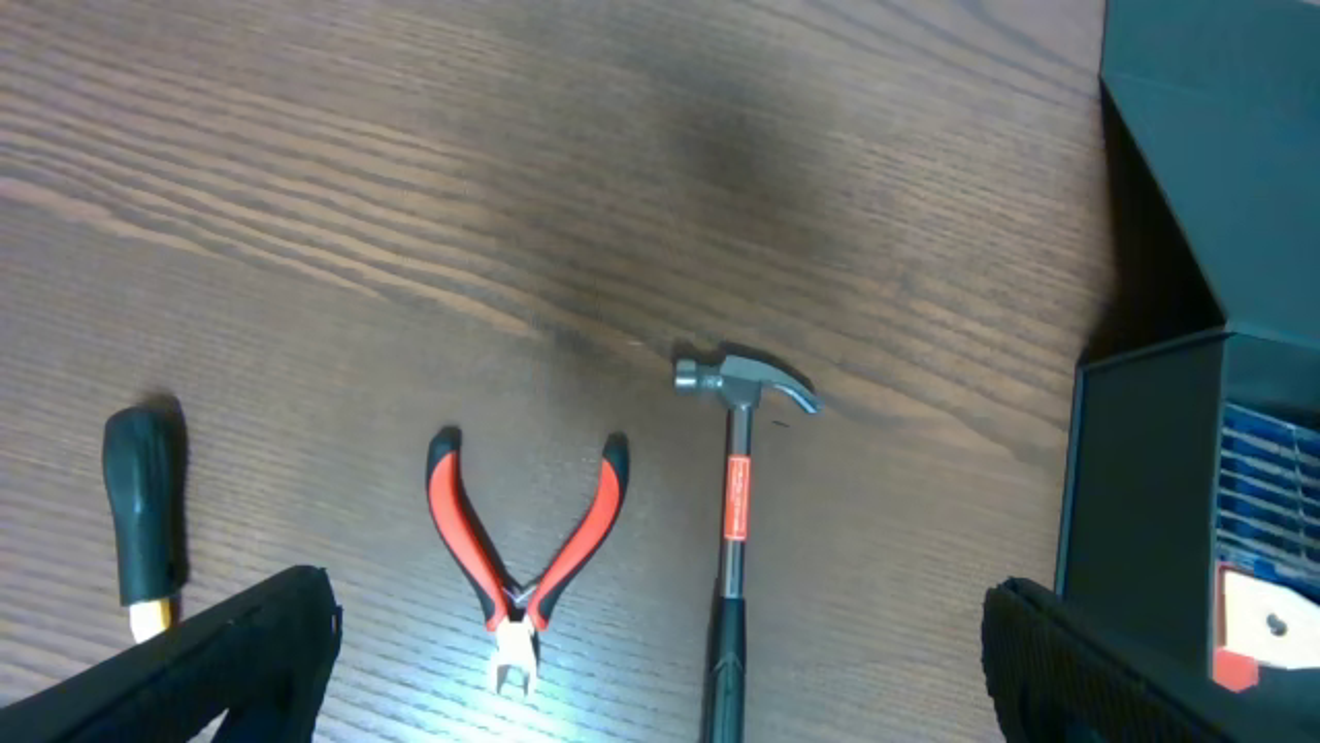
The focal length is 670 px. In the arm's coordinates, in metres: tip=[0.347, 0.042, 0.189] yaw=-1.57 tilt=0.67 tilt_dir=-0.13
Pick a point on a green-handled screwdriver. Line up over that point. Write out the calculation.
Green-handled screwdriver: pixel (143, 506)
Where the gripper would land: (614, 546)
Error right in the image ~ -0.186 m
Error up in the image ~ 0.014 m
Image right, in the arm's axes = (cos(yaw), sin(yaw)) = (cos(-1.57), sin(-1.57)) = (0.001, -1.000)
Image up, in the arm's axes = (-sin(yaw), cos(yaw)) = (1.000, 0.001)
Move = error right * image right + error up * image up = -0.186 * (0.001, -1.000) + 0.014 * (1.000, 0.001) = (0.014, 0.186) m
Target = tip + move = (0.347, 0.042) + (0.014, 0.186) = (0.361, 0.228) m
Length of the move = sqrt(0.014**2 + 0.186**2) = 0.187 m
Lined up before moving (within 0.02 m)? 0.187 >= 0.02, so no
